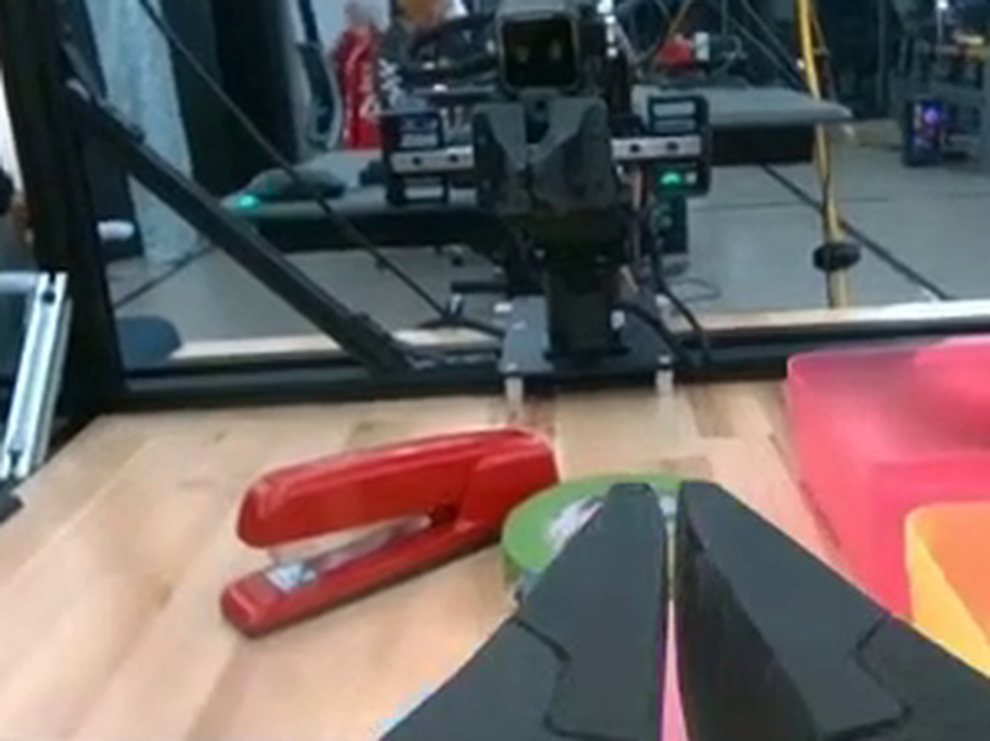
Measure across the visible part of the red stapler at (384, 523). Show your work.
Real span ≈ 6.3 cm
Endpoints: (357, 453), (404, 574)
Apparent span = sqrt((404 - 357)^2 + (574 - 453)^2) = 130 px
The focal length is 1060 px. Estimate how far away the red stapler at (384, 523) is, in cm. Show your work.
Distance from the camera = focal length * real span / apparent span = 1060 * 6.3 / 130 = 51.4 cm
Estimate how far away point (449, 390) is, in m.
0.772
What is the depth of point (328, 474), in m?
0.494
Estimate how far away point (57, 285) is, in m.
0.732
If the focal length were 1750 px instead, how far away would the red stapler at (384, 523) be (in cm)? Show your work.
Distance from the camera = focal length * real span / apparent span = 1750 * 6.3 / 130 = 84.8 cm
